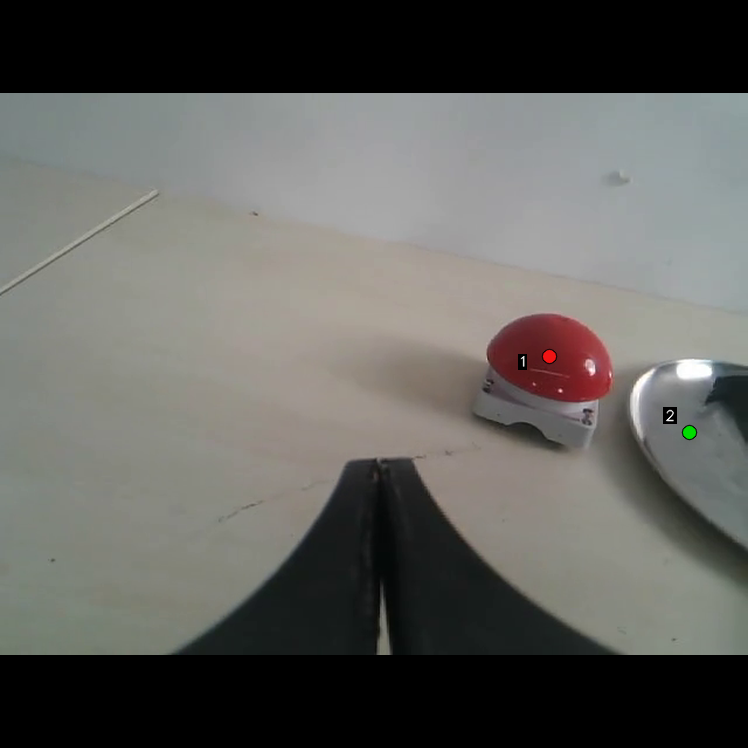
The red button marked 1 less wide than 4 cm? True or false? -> False.
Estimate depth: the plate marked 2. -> Roughly 45.4 cm.
